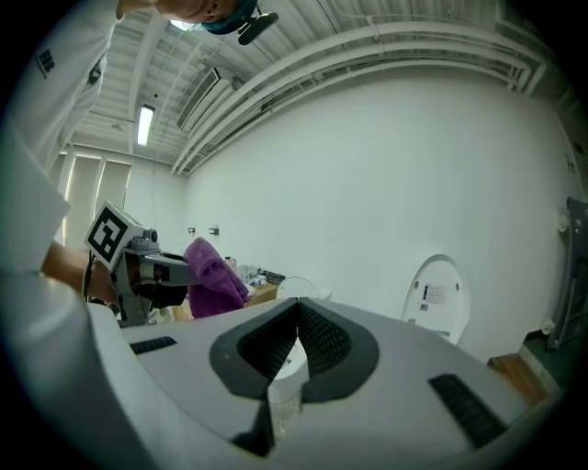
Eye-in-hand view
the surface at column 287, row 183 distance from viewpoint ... 1262 millimetres.
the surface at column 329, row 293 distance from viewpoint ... 908 millimetres.
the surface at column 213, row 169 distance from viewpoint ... 2201 millimetres.
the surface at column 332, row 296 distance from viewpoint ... 967 millimetres.
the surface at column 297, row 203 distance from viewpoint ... 1189 millimetres.
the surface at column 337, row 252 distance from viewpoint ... 975 millimetres.
